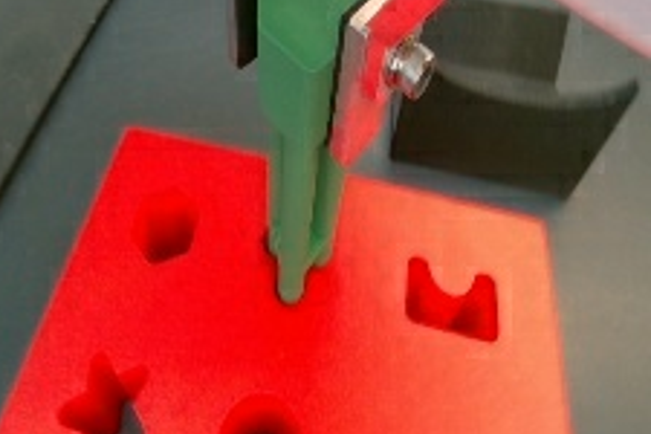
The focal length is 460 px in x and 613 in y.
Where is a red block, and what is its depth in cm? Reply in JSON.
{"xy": [409, 409], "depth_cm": 18.6}
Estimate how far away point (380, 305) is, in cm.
20.8
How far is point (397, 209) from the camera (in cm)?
23.1
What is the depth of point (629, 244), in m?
0.277
